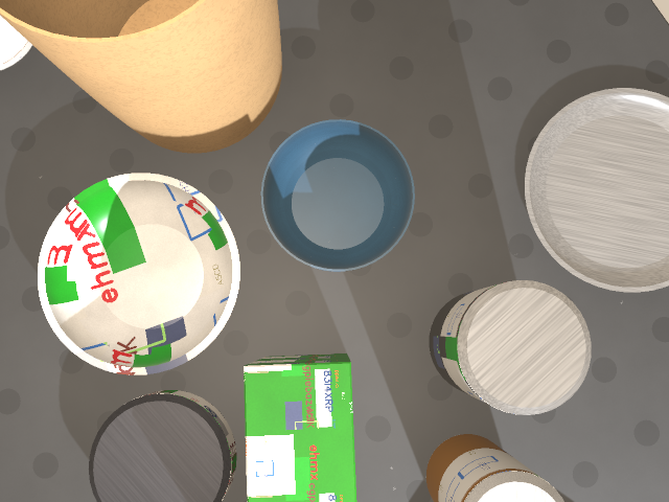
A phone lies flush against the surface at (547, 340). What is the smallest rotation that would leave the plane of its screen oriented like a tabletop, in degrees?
0

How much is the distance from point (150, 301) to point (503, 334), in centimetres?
23.5

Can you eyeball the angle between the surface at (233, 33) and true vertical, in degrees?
0

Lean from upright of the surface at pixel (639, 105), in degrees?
61

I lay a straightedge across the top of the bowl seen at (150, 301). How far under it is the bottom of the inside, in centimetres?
3.1

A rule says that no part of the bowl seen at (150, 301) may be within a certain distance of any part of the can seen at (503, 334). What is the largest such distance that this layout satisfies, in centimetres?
12.2

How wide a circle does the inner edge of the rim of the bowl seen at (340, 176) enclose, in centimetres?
9.1

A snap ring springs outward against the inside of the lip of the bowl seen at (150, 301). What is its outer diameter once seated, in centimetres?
11.4

